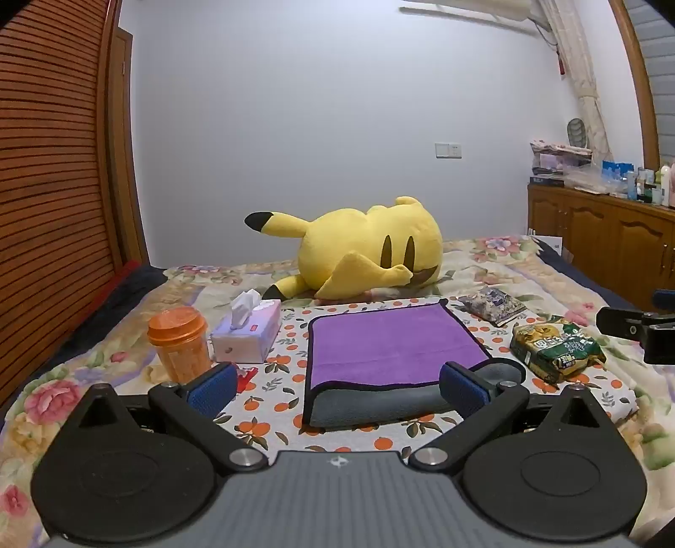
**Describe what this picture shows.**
A gripper with blue pads faces a bed with floral covers, where a yellow plush toy, a purple mat, a tissue box, a cup and some packets are lying.

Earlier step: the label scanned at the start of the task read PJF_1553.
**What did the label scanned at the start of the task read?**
It read PJF_1553.

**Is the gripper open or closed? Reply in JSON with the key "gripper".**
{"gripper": "open"}

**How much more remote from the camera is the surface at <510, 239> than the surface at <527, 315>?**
0.531 m

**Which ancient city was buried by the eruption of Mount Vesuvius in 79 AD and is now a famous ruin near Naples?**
The city was Pompeii.

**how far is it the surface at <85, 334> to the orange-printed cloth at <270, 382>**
0.507 m

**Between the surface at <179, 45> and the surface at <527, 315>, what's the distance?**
2.342 m

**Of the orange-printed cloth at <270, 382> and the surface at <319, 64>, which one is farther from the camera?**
the surface at <319, 64>

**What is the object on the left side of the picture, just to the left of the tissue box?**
It is a cup with an orange lid.

